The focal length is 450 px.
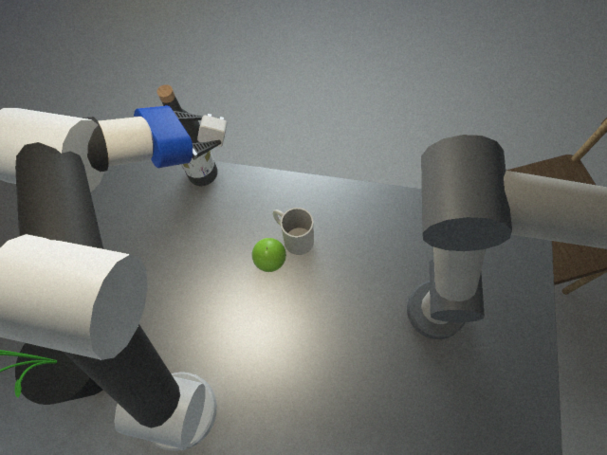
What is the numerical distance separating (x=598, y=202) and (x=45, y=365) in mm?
900

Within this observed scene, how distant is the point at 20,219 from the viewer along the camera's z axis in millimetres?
512

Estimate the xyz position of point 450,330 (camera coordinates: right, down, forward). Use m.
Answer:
(0.298, 0.209, 0.915)

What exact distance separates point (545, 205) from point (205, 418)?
0.708 metres

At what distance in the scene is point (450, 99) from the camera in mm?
2350

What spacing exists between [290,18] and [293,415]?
2367 mm

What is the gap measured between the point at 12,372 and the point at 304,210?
70.4cm

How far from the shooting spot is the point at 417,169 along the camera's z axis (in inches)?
85.95

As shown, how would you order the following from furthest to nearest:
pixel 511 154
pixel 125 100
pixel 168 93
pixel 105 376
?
pixel 125 100, pixel 511 154, pixel 168 93, pixel 105 376

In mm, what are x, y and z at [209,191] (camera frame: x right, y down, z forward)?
(-233, -90, 1111)

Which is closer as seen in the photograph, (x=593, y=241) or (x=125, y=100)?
(x=593, y=241)

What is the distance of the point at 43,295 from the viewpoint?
1.363 feet

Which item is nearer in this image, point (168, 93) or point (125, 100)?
point (168, 93)

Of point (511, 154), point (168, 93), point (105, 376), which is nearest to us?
point (105, 376)

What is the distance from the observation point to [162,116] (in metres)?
0.735

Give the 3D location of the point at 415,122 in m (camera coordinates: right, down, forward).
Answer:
(0.574, -0.535, 2.296)

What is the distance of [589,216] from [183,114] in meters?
0.634

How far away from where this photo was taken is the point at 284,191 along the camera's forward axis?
3.615 ft

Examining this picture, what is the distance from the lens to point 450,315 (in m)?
0.791

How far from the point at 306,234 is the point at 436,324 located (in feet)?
1.063

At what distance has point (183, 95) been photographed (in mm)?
2429

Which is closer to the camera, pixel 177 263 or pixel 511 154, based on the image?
pixel 177 263

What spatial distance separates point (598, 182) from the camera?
2.116 meters
